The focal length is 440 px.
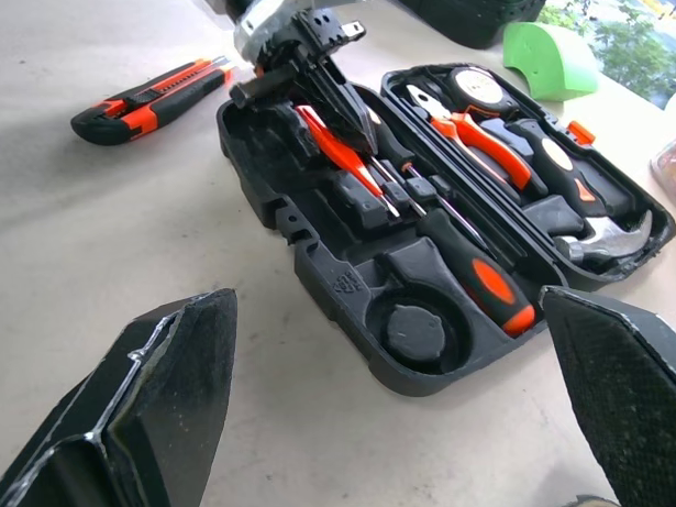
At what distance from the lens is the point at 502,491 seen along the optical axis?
0.206 meters

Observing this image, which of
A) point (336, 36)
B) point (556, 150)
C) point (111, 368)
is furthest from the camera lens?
point (556, 150)

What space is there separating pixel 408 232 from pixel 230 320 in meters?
0.205

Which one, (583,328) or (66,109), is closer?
(583,328)

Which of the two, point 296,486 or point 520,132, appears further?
point 520,132

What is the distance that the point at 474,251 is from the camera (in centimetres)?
26.5

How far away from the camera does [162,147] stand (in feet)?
1.001

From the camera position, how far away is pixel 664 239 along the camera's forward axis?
12.86 inches

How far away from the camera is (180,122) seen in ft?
1.070

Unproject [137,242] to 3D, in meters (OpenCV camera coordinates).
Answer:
(-0.118, -0.006, 0.253)

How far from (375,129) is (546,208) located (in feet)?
0.462

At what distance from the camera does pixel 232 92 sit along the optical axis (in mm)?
296

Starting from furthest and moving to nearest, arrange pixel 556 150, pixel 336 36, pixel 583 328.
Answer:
1. pixel 556 150
2. pixel 336 36
3. pixel 583 328

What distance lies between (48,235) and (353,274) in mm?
175

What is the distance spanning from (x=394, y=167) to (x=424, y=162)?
0.028 metres

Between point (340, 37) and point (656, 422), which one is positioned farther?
point (340, 37)

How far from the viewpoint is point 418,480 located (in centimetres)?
20.2

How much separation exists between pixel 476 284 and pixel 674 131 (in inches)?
12.47

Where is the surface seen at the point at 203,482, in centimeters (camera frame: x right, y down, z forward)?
(-2.5, 4.2, 7.8)

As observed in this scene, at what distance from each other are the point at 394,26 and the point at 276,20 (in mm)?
287

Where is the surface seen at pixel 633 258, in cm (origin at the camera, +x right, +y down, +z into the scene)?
(21.3, 0.4, 30.8)

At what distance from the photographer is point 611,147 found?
435mm

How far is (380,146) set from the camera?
32.8 cm
